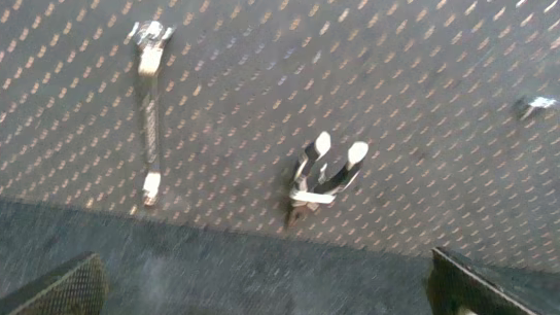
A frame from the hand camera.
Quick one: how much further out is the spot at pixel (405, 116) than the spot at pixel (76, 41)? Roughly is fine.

59mm.

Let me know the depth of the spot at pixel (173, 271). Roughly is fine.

361mm.

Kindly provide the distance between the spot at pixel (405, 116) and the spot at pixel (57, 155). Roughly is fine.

369mm.

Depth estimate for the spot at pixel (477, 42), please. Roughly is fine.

301mm.

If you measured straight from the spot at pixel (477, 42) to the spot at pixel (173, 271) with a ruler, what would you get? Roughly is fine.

372mm.

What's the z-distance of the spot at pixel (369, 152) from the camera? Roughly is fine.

361mm.

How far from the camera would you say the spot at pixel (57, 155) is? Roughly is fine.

346mm.

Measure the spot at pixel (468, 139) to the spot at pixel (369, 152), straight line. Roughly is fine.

102mm.

